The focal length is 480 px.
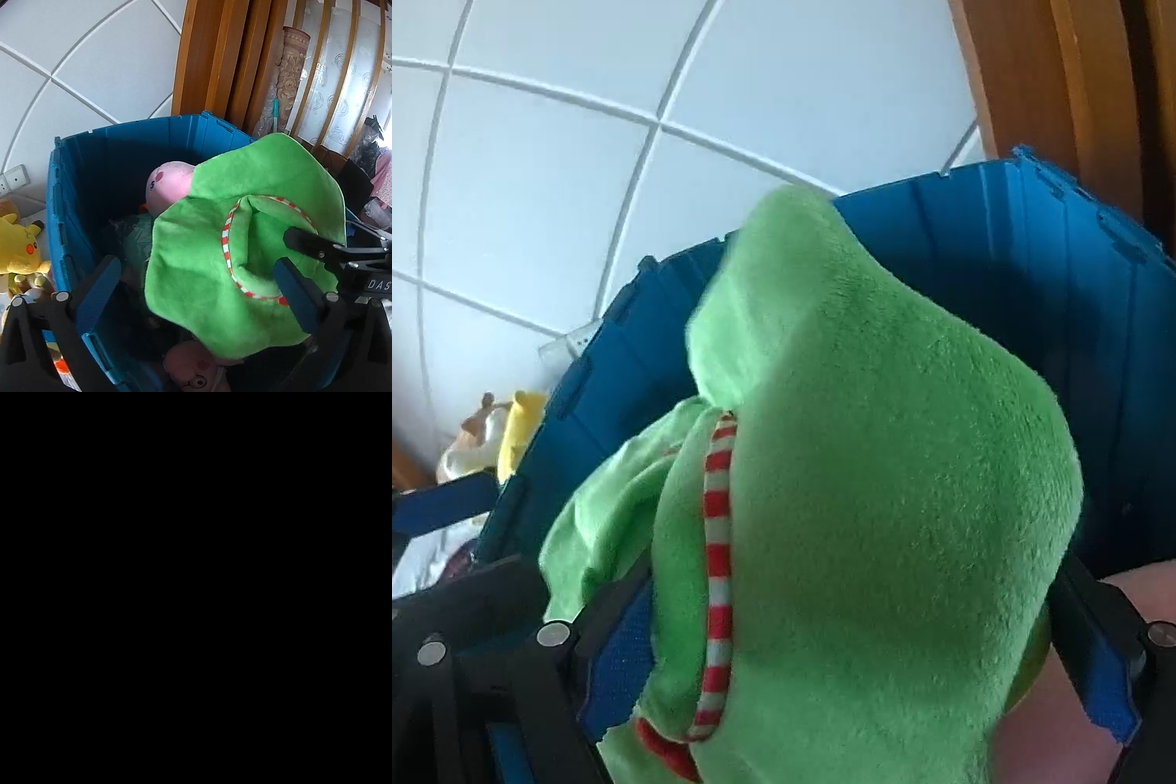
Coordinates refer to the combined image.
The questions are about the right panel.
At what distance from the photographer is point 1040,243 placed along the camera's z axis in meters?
0.378

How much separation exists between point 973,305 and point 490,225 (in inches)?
31.49

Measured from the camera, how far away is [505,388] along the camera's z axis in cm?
93.6

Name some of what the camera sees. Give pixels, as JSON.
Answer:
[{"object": "hat", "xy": [871, 533]}]

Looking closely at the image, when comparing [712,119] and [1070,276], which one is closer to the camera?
[1070,276]

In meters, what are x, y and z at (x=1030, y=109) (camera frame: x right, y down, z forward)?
(0.299, -0.368, 0.479)

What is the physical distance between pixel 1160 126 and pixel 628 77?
76.2 cm

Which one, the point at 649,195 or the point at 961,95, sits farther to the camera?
the point at 649,195

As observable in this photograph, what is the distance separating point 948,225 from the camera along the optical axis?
44.4cm

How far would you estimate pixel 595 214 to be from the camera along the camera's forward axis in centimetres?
70.9

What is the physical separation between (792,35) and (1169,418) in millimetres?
644

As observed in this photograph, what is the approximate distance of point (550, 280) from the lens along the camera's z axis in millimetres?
782

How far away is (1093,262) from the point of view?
0.276 m

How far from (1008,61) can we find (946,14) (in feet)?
0.468

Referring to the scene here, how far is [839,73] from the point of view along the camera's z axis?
1.861 feet

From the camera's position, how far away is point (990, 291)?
0.484 m

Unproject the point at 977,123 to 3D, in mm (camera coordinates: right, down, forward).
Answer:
(251, -373, 548)

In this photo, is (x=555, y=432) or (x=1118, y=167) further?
(x=1118, y=167)
